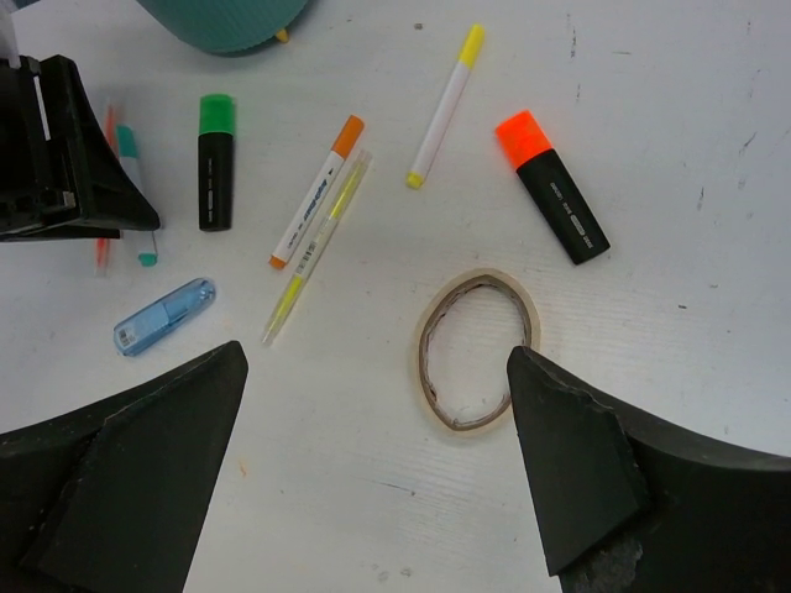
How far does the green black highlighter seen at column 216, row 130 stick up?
0.016 m
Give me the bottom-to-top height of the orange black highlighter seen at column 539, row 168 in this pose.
0.016 m
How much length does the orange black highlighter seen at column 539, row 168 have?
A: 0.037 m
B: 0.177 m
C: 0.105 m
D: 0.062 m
C
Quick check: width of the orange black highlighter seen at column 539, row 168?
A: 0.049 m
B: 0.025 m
B
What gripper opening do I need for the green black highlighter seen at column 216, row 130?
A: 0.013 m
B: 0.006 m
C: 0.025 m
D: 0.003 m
C
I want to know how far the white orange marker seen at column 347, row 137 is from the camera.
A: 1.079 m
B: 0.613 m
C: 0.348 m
C
